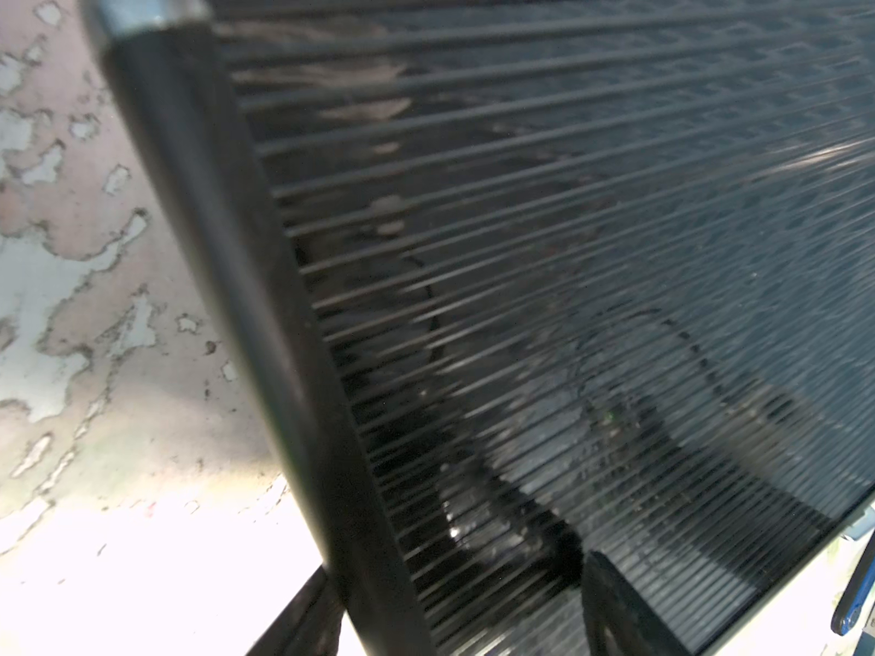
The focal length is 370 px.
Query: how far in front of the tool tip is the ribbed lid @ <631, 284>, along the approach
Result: 0.016 meters ahead.
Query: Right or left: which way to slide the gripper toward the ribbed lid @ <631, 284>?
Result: Should be right.
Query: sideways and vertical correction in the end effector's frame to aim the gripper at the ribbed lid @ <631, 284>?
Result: The gripper should go 0.036 meters right and 0.061 meters up.
